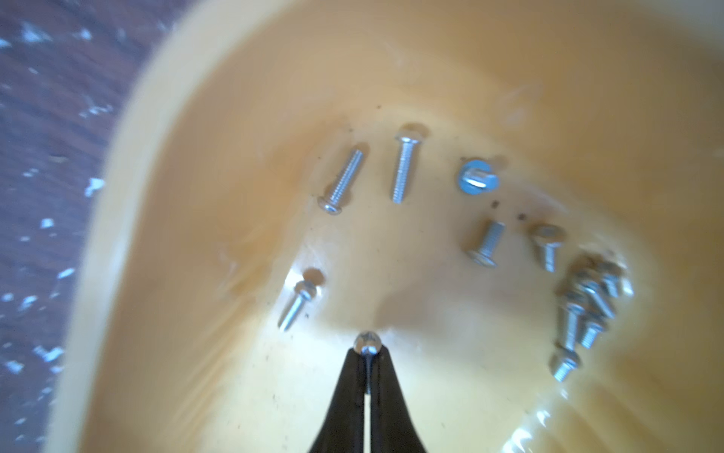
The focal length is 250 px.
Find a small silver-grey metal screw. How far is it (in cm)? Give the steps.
Pixel: (328, 202)
Endpoints: (325, 210), (362, 159)
Span in the image = √((362 - 325)² + (210 - 159)²) = 63 px
Actual span ≈ 2.3 cm
Distance from the camera = focal length × actual span / span in the image = 250 × 2.3 / 63 = 9.1 cm
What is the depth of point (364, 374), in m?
0.086
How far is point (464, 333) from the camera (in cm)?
10.9
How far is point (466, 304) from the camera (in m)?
0.106
